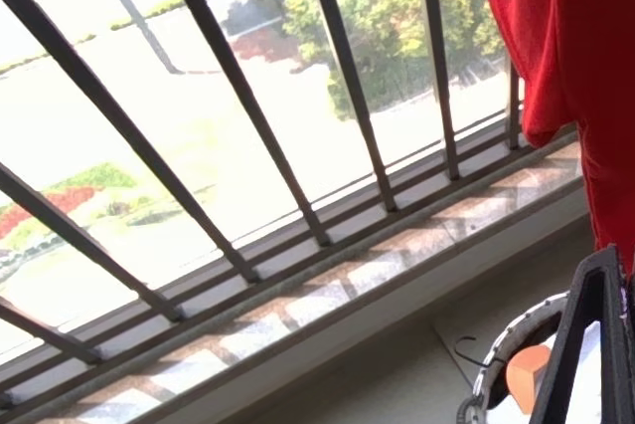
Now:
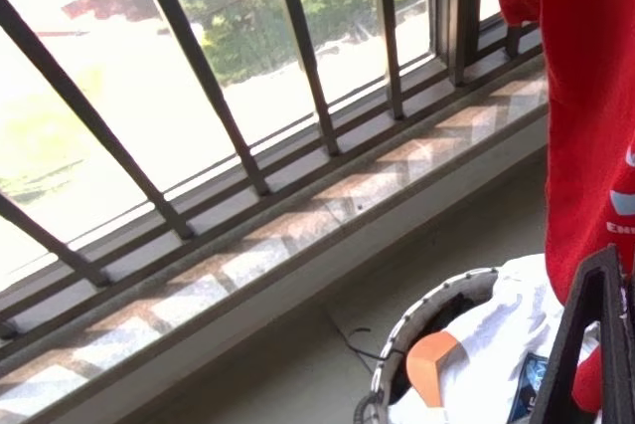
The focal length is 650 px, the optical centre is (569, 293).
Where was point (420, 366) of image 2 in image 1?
[519, 375]
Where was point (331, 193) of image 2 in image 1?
[448, 213]
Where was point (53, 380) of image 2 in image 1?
[203, 362]
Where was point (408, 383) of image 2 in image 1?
[506, 390]
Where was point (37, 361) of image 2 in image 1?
[194, 344]
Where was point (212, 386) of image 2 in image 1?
[328, 383]
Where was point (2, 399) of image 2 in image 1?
[164, 374]
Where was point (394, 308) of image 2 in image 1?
[498, 320]
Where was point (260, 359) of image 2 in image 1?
[372, 362]
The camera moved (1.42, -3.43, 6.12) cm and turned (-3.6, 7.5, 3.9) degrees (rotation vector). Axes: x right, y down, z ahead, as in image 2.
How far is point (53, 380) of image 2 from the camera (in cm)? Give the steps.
Match in image 1: (203, 362)
Lens distortion: too large to triangulate
Depth ≈ 99.5 cm
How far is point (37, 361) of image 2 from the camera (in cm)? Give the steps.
Match in image 1: (194, 344)
Lens distortion: too large to triangulate
Depth ≈ 99.8 cm
